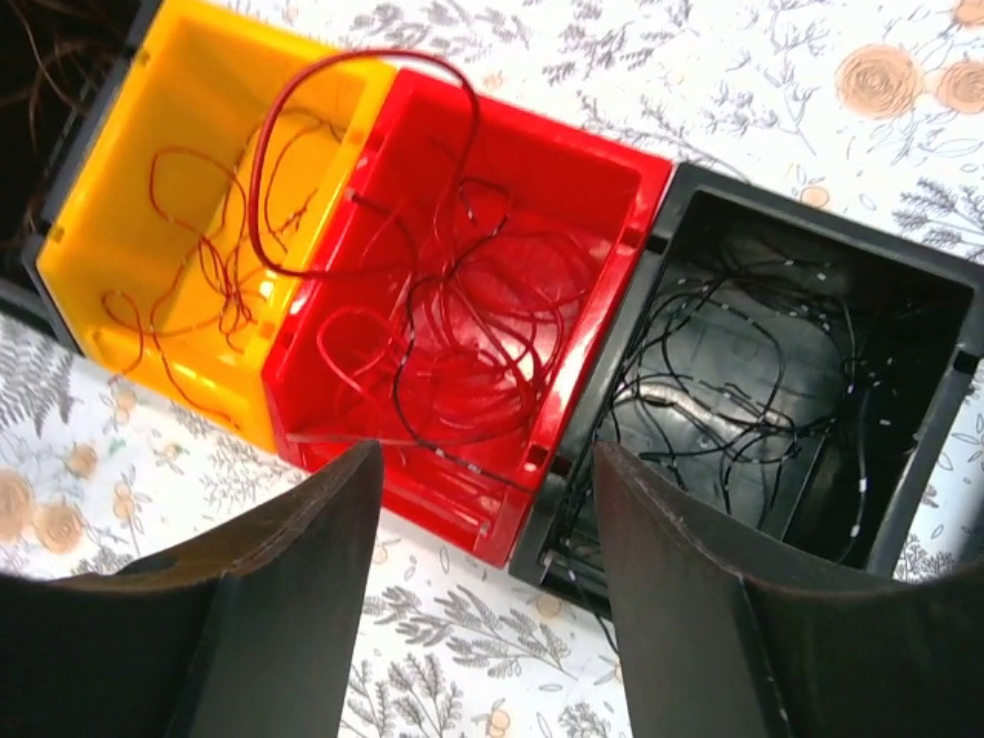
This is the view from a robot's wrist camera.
- Is the tool center point of the end effector to the left of the flowered table cloth at (838, 103)? (Y/N)
- Y.
- Right or left: which way would the yellow plastic bin at (120, 260) need to move to be horizontally centred in the frame?
- Right.
- To reach the yellow plastic bin at (120, 260), which vertical direction in the picture must the flowered table cloth at (838, 103) travel?
- Down.
